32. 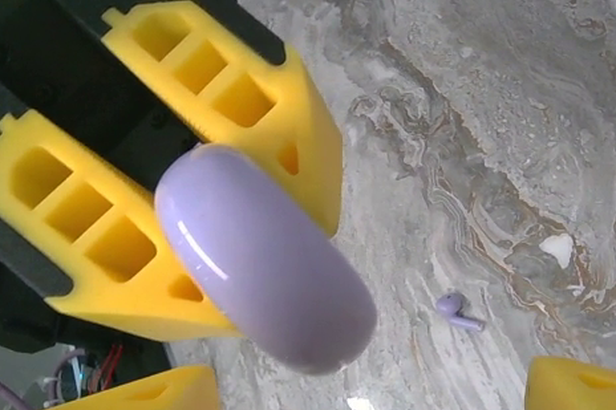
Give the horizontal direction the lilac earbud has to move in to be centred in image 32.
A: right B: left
B

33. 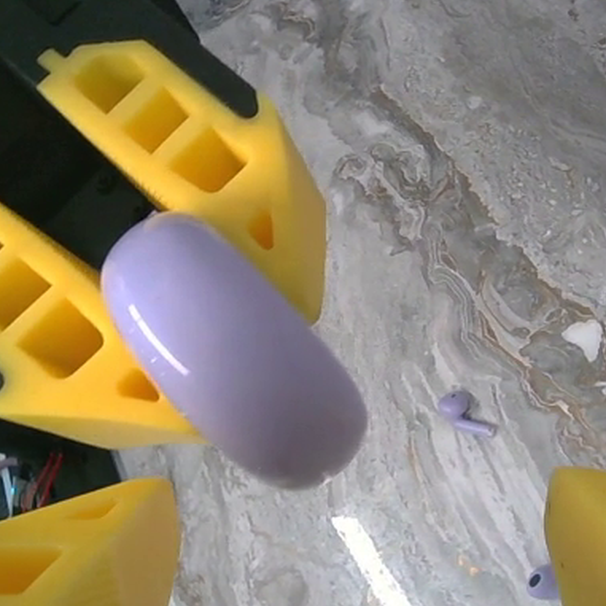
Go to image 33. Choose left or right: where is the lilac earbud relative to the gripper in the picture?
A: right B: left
A

